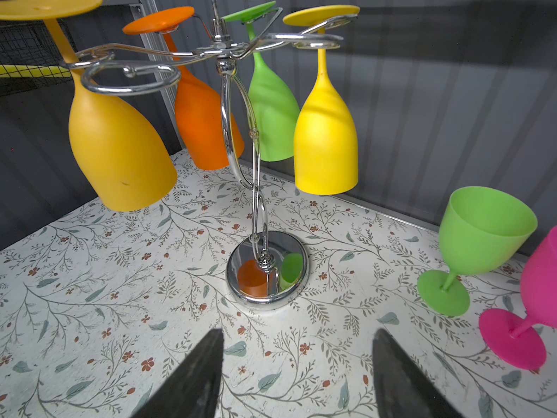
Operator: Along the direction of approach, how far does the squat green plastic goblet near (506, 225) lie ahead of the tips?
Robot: Looks like 19 centimeters.
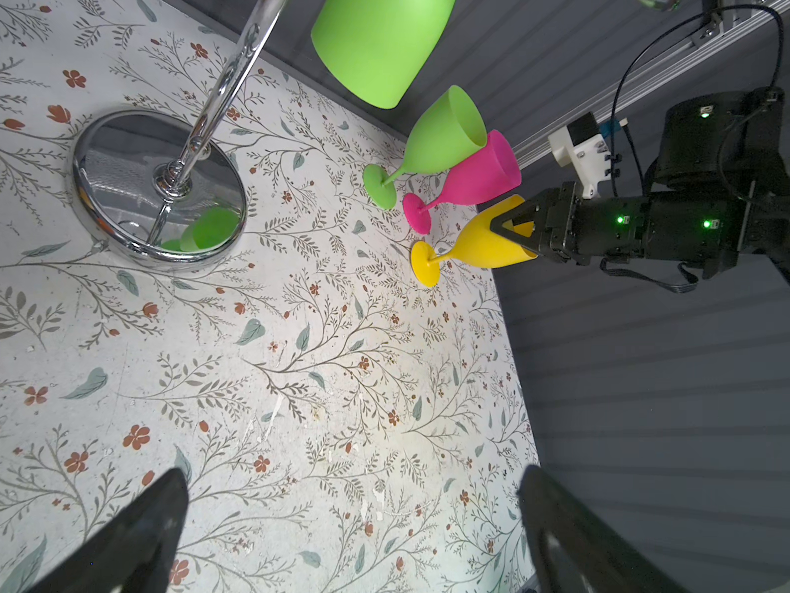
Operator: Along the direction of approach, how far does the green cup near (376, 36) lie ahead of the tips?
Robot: Looks like 21 centimeters.
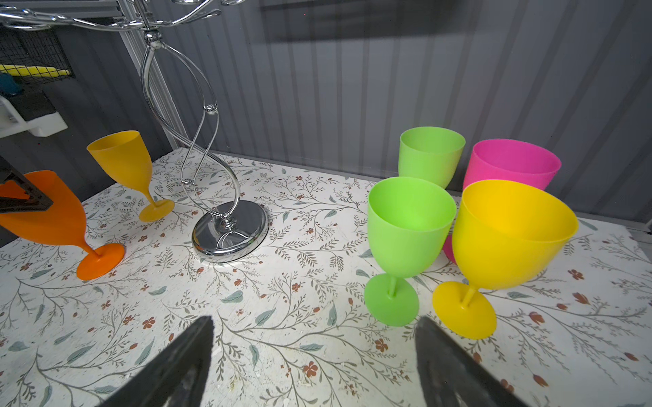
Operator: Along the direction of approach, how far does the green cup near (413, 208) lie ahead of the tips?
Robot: Looks like 17 centimeters.
